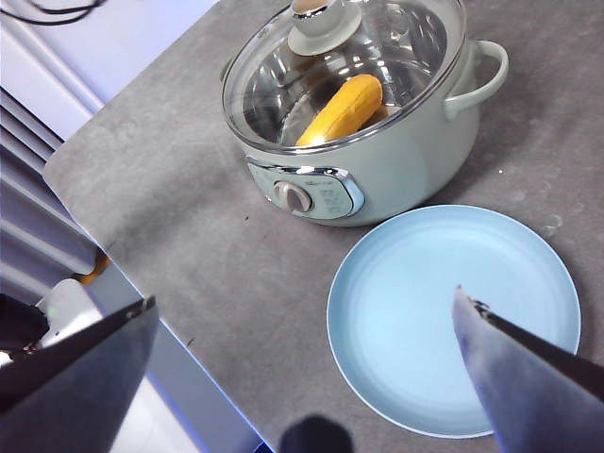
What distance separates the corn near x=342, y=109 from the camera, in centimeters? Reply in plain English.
Judging by eye, the corn near x=342, y=109 is 43.8 cm from the camera.
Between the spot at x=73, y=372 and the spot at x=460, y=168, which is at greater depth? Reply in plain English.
Between the spot at x=460, y=168 and the spot at x=73, y=372, the one that lies farther from the camera is the spot at x=460, y=168.
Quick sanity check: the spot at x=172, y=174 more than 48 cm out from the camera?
yes
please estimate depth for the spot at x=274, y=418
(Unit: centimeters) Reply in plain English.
From the viewpoint of this photo, the spot at x=274, y=418 is 38.1 cm away.
